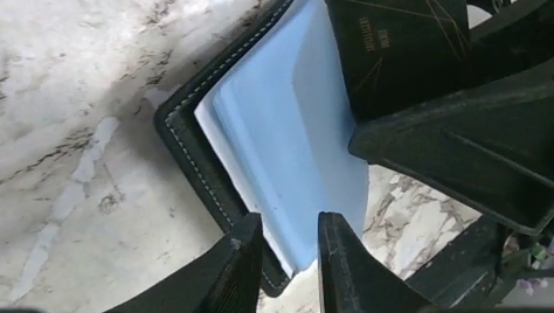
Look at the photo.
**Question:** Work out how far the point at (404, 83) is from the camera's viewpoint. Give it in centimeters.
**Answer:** 21.0 cm

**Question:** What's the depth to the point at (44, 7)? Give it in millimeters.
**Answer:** 139 mm

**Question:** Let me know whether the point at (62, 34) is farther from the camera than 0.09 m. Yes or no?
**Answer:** yes

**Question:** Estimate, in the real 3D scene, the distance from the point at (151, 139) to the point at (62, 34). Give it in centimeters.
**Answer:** 4.3 cm

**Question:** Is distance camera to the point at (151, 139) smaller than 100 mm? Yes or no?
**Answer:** no

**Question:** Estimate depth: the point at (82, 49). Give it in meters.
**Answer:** 0.148 m

